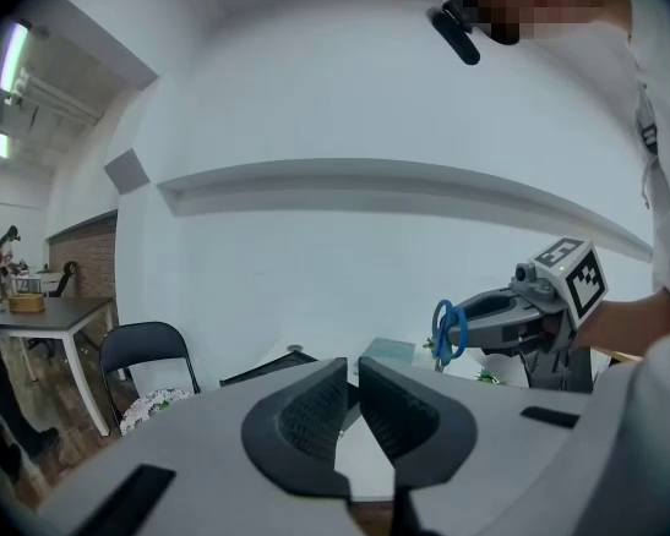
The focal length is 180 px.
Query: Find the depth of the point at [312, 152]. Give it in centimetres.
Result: 61 centimetres.
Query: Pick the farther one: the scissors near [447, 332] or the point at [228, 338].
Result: The point at [228, 338].
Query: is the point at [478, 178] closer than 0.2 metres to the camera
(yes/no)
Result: No.
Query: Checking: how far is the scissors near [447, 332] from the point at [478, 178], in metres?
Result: 0.74 metres.
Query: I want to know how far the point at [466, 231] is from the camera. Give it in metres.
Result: 0.70 metres.
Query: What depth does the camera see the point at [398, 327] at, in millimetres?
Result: 752 millimetres.
